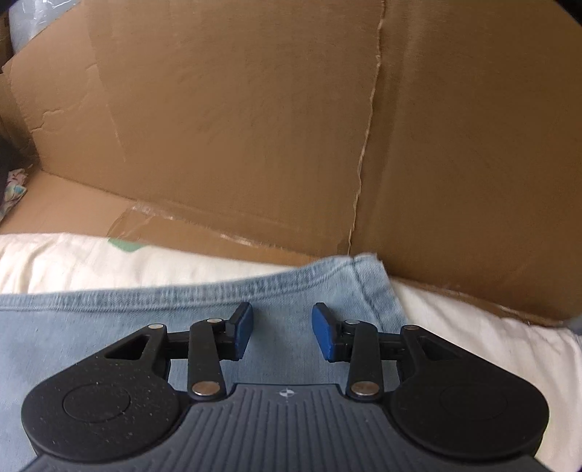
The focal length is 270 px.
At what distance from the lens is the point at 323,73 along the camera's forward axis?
0.100 meters

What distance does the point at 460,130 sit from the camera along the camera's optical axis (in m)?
0.094

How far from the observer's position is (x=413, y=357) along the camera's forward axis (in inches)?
2.68

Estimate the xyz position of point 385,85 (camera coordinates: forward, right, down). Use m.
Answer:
(0.094, 0.038, -0.067)

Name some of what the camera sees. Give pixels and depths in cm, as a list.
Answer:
- denim (367,275): 15.3 cm

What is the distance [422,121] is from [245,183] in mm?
107

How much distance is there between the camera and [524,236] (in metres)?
0.113

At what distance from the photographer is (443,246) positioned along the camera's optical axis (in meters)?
0.141

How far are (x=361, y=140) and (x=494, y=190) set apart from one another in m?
0.073

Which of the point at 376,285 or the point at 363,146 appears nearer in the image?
the point at 363,146

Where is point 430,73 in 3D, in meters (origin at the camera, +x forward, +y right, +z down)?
(0.082, 0.055, -0.070)

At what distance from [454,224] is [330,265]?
78 millimetres

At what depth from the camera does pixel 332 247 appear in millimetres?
178

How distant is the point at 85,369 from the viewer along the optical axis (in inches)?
2.00

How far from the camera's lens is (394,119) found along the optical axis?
102mm

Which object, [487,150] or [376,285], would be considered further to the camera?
[376,285]

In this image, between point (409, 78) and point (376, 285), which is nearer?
point (409, 78)

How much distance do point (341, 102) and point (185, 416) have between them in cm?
12.6
